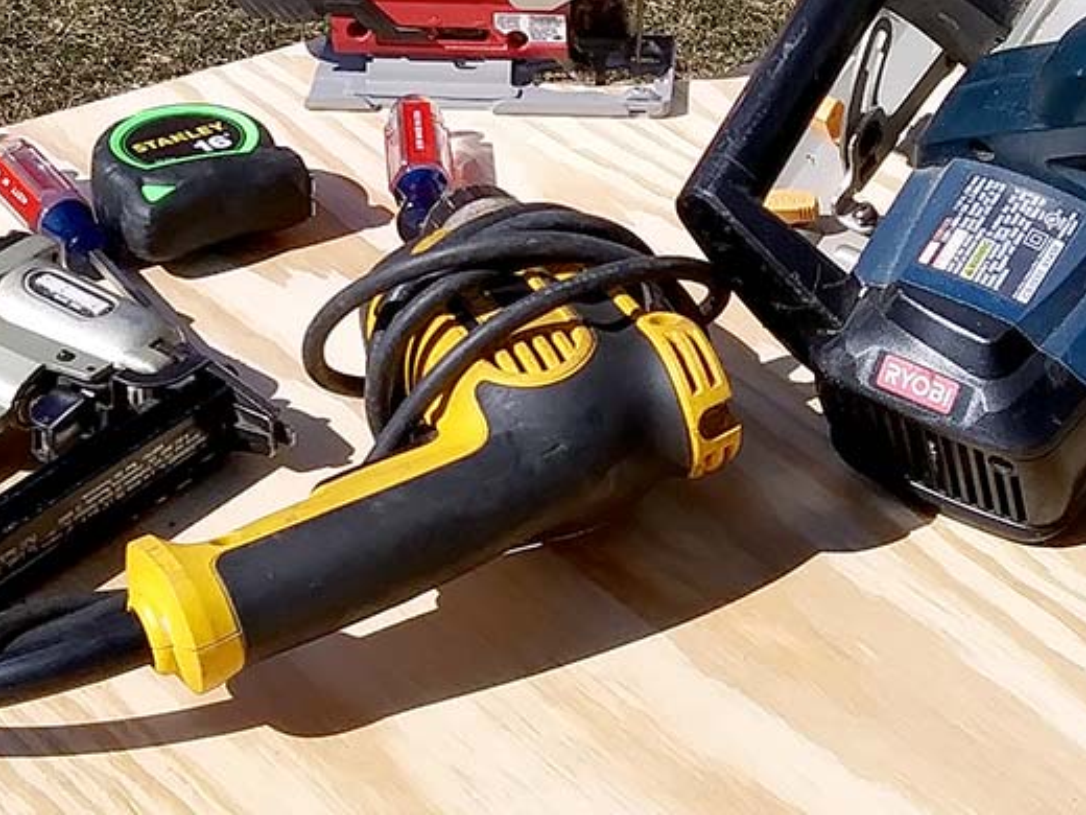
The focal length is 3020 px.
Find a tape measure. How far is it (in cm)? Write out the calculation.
Location: (195, 180)
Edge pixels: (92, 182), (312, 178)
Size in the image = sqrt((312 - 92)^2 + (182 - 178)^2) = 220 px
Physical size: about 7.8 cm
Depth = focal length * physical size / size in the image = 3020 * 7.8 / 220 = 107.1 cm
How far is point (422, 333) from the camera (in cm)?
95.1
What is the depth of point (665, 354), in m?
0.93
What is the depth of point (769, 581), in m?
0.96
